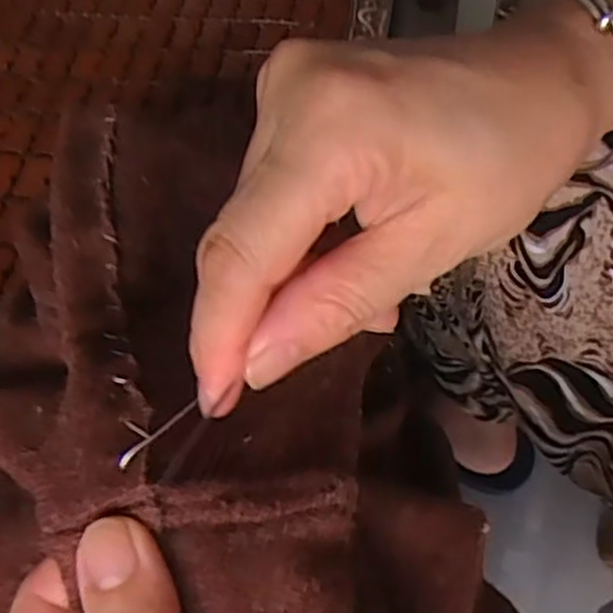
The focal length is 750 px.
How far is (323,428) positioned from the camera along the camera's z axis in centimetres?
21.4

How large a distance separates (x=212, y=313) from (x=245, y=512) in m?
0.048

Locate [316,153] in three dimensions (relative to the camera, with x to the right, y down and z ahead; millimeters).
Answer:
(2, -33, 160)

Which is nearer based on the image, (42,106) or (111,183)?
(111,183)

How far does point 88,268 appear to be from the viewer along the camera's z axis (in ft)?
0.833

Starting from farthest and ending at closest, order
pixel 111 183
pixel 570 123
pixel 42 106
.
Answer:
pixel 42 106
pixel 111 183
pixel 570 123

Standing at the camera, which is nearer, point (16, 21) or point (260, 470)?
point (260, 470)

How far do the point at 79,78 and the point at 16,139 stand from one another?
0.054 m

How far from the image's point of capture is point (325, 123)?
0.160 meters

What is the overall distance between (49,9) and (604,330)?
1.253 ft

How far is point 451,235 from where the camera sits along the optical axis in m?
0.182

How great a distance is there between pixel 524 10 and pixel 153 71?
0.873 ft

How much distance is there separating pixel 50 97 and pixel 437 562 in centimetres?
32.9

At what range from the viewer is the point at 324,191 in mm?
164

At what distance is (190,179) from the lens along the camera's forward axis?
283 millimetres

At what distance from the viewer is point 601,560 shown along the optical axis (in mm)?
674

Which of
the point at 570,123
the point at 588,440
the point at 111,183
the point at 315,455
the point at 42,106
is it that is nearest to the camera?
the point at 570,123

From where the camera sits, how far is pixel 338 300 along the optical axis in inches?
7.11

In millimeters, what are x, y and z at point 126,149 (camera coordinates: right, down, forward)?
(-71, -62, 296)

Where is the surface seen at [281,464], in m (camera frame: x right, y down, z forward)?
(-0.006, 0.040, 0.195)

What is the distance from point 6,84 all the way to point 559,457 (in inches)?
15.84

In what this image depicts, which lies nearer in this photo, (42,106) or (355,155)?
(355,155)

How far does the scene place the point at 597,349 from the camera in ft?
1.351
